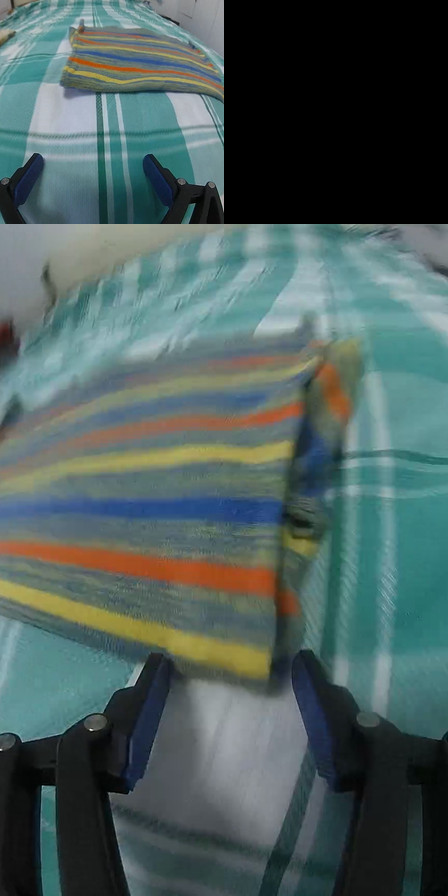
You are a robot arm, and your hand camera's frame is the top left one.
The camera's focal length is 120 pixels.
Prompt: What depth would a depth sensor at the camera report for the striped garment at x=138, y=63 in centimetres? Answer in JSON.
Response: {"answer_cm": 20.5}

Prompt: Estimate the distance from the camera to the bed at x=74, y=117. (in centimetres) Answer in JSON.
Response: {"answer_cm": 13.2}

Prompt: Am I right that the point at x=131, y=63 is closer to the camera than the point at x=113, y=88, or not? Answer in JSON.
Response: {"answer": false}

